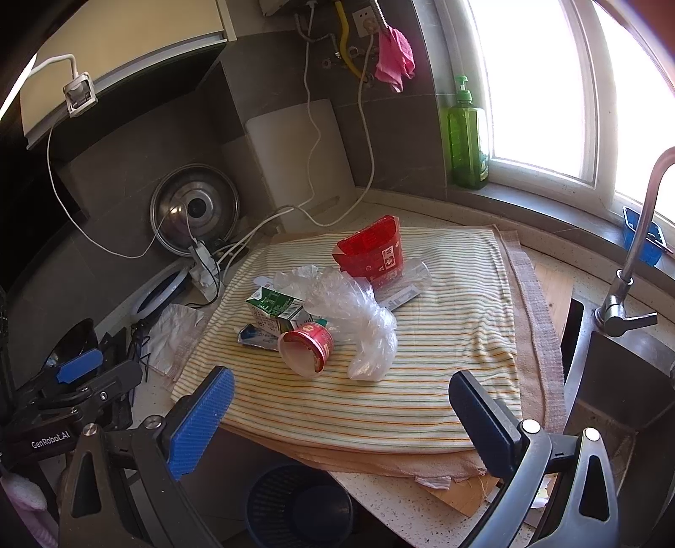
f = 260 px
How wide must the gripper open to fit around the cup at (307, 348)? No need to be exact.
8 cm
